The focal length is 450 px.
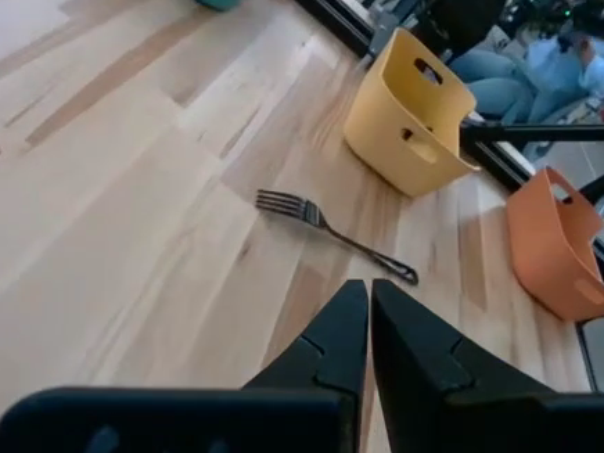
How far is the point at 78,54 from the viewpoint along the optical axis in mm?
327

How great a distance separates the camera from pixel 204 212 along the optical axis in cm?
31.6

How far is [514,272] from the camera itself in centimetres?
55.1

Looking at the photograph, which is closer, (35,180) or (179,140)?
(35,180)

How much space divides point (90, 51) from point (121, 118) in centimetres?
6.2

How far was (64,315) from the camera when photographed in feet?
0.75

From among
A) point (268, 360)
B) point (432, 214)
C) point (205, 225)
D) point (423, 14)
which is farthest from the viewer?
point (423, 14)

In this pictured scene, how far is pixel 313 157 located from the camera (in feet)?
1.41

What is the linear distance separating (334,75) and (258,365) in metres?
0.39

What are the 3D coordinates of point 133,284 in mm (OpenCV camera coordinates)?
(-94, 33, 258)

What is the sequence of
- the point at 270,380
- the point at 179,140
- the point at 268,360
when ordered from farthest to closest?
the point at 179,140, the point at 268,360, the point at 270,380

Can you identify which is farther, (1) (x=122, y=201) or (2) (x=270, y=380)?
(1) (x=122, y=201)

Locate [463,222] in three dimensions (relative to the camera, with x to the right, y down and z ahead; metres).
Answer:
(0.200, -0.005, 0.544)

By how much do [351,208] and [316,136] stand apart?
86 mm

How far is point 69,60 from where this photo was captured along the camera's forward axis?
1.047 ft

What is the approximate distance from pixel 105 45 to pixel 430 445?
37.1cm

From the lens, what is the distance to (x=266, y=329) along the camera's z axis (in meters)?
0.29

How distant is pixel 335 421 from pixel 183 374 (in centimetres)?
23.2

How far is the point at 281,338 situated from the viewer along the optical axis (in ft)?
0.97

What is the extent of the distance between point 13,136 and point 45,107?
3.2 cm

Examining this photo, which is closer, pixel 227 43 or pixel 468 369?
pixel 468 369

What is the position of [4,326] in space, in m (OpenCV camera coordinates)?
(-0.135, 0.045, 0.213)

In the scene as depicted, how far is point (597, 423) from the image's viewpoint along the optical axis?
3.4 cm
